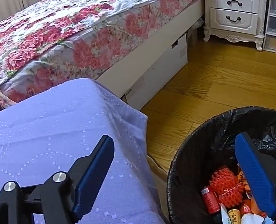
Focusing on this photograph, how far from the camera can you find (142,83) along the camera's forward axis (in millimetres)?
1043

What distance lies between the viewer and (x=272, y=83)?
1046 mm

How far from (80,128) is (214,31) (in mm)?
1579

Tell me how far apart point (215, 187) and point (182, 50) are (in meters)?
1.153

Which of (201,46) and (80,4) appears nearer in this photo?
(80,4)

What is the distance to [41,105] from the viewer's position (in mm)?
282

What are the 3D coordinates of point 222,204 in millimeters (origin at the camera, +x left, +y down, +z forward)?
(-129, 158, 270)

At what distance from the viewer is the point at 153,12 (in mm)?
852

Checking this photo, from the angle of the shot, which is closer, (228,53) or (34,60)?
(34,60)

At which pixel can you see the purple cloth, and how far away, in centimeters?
(24, 144), 22.8 centimeters

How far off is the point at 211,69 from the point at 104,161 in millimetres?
1337

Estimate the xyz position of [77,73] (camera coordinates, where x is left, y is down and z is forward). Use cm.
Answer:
(20.8, -12.5, 61.8)

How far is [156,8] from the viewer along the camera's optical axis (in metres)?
0.860

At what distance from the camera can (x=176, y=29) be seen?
112.2 cm

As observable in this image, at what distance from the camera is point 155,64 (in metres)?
1.074

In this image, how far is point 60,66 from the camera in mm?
553

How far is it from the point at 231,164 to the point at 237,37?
1445 mm

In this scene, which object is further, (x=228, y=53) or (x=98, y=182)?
(x=228, y=53)
